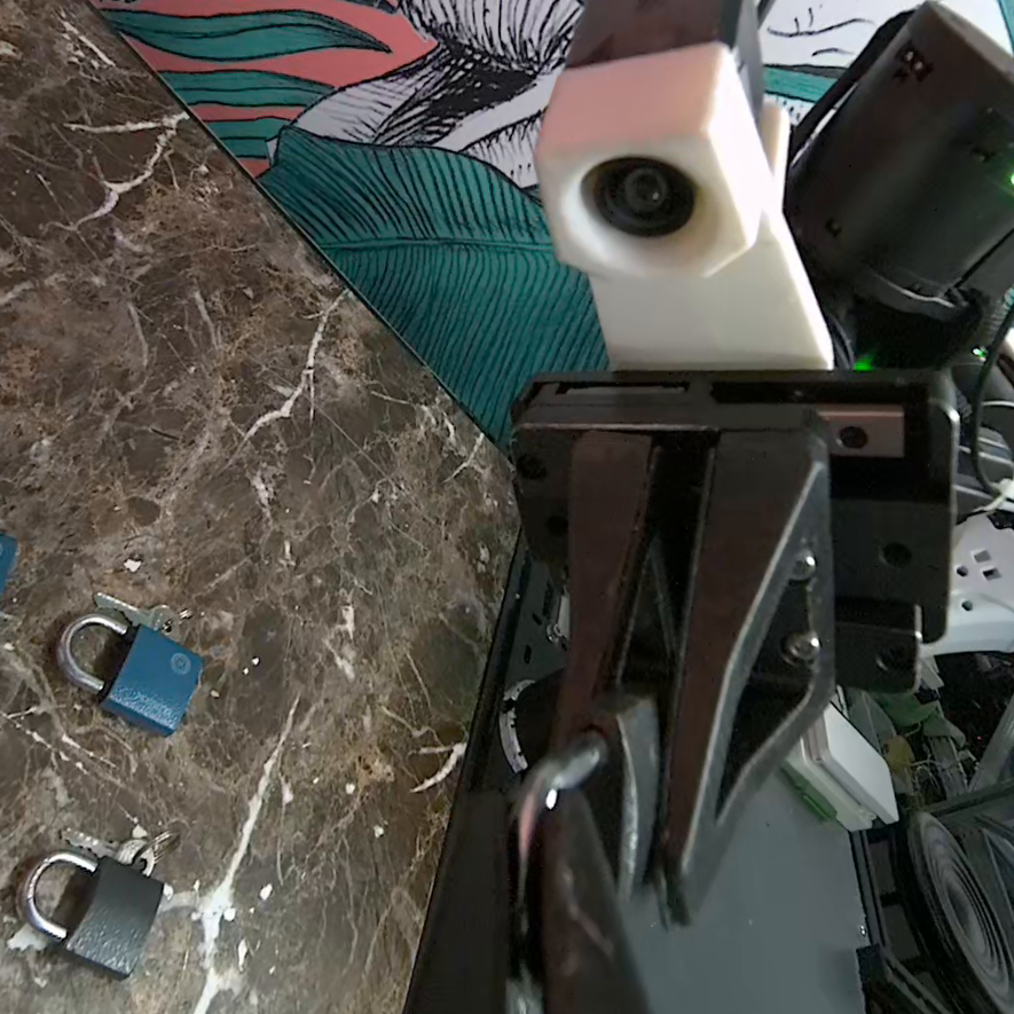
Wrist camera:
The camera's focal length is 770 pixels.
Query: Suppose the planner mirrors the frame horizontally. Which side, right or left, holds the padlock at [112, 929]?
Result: Right.
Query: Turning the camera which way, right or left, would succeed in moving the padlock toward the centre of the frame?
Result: Left.
